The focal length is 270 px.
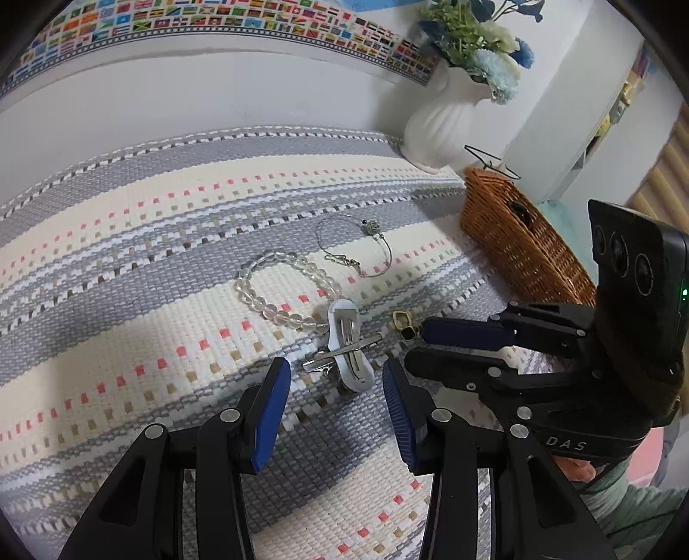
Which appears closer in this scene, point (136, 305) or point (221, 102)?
point (136, 305)

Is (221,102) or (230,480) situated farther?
(221,102)

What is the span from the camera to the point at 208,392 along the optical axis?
0.11 meters

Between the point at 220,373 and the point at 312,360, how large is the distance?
4.7 cm

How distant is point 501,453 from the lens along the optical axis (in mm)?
61

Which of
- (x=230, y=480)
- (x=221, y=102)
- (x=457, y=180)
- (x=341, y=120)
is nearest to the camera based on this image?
(x=230, y=480)

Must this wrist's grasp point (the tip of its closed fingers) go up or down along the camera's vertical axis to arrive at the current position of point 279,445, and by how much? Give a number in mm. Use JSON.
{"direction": "down", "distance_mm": 35}

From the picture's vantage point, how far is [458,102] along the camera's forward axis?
0.890 feet

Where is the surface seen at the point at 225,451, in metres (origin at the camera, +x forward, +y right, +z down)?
(0.060, -0.032, 0.044)

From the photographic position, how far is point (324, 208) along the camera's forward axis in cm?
21.9

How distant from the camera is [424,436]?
72mm

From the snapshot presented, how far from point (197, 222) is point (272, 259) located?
0.209ft

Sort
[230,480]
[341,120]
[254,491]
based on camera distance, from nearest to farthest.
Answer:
1. [230,480]
2. [254,491]
3. [341,120]

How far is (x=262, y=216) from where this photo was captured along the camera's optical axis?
18.8 cm

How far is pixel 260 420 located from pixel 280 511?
5.8 centimetres

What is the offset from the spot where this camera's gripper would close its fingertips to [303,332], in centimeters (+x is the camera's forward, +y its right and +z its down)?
(1.6, -2.0, -1.3)

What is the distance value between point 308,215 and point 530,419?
200 mm

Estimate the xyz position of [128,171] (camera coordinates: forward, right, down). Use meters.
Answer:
(0.155, -0.180, -0.105)

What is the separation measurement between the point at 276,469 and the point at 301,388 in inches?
1.72

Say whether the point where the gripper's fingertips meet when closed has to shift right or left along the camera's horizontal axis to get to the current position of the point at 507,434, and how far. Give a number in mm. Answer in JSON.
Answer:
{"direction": "right", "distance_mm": 54}

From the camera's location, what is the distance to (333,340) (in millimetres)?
141

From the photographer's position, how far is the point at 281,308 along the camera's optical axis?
15.1 centimetres

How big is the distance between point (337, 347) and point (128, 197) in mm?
193

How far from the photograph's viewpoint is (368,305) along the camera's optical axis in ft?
0.57

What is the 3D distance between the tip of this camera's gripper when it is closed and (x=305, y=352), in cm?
2.1

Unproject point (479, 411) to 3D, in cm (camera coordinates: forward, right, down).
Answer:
(15.2, 9.7, 8.1)

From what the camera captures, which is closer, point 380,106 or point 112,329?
point 112,329
